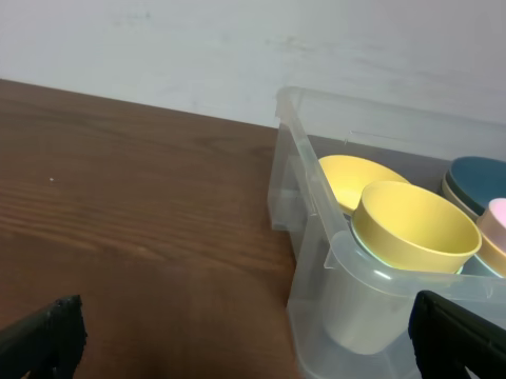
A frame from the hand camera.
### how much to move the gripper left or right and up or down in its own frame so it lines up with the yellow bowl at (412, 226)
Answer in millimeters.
121 mm to the right, 57 mm down.

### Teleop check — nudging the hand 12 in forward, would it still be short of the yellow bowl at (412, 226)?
No.

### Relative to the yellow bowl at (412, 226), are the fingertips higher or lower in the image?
Lower.

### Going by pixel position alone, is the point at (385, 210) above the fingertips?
Yes.

